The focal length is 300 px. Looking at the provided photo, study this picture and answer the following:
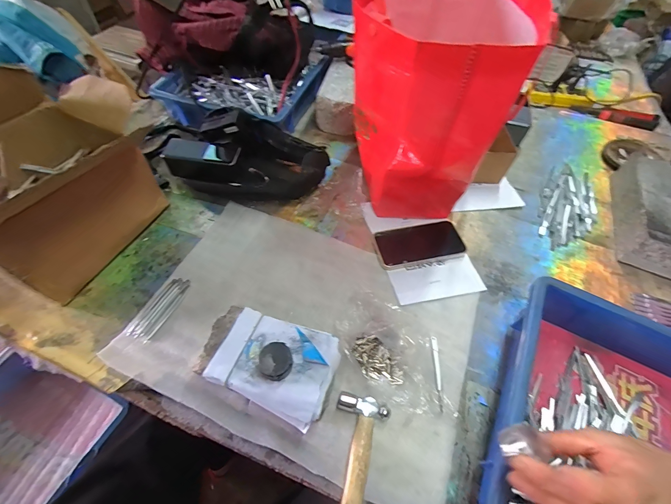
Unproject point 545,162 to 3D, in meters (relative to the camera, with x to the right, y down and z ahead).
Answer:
(0.437, -0.187, 0.634)

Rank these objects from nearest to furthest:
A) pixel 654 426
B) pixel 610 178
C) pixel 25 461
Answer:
pixel 654 426, pixel 25 461, pixel 610 178

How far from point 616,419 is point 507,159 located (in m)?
0.415

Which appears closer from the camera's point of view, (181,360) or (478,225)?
(181,360)

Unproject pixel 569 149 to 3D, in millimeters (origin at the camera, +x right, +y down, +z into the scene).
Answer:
(510, -224, 663)

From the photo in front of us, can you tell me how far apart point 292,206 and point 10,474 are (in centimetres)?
64.9

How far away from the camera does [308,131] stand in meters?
0.666

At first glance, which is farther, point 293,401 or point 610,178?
point 610,178

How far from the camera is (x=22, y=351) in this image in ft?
1.279

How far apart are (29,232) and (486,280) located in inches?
23.37

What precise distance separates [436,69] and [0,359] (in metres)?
0.819

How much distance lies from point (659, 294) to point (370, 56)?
22.15 inches

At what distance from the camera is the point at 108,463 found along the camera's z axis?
0.370 meters

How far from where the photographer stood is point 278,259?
47.9 centimetres

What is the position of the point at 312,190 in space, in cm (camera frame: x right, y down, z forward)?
(-4.3, -11.3, 56.4)

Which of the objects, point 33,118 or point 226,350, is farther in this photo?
point 33,118

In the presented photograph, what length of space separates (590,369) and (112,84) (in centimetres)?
72.2

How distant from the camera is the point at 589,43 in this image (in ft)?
3.066

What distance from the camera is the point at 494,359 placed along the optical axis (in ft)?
1.346

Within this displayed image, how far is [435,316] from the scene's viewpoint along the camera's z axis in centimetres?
44.2

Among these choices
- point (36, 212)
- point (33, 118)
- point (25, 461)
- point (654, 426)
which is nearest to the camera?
point (36, 212)

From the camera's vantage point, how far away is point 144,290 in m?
0.443

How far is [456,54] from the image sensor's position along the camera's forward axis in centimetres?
30.5
